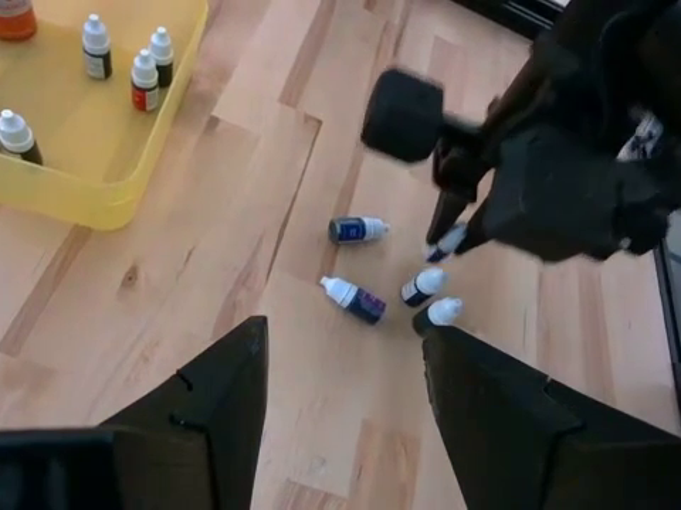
> does point (230, 424) sit further than 5.2 in away from the lens
A) No B) Yes
A) No
> Point (365, 97) — depth?
A) 5.8 in B) 17.3 in C) 10.0 in
B) 17.3 in
> What's the camera depth reading for point (247, 395)?
A) 6.1 in B) 2.2 in C) 4.3 in D) 3.1 in
D) 3.1 in
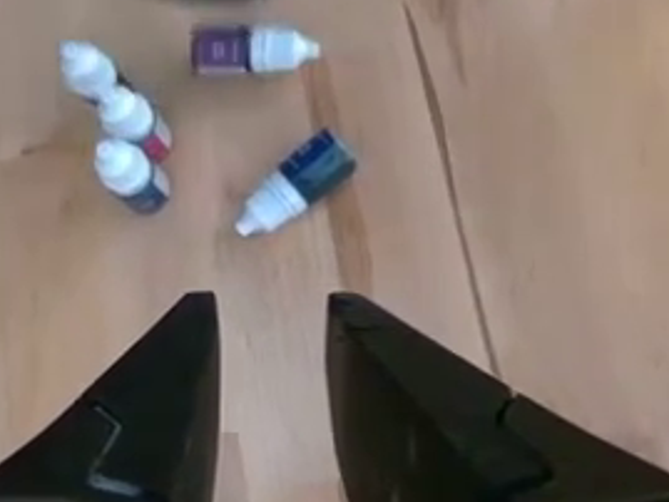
> does point (152, 48) sit further than 9 in away from the lens
A) Yes B) No
A) Yes
> Point (165, 48) — depth?
A) 8.7 in B) 12.7 in
B) 12.7 in
> What's the camera depth reading for point (578, 324)?
A) 23.7 in B) 16.2 in C) 11.1 in
C) 11.1 in
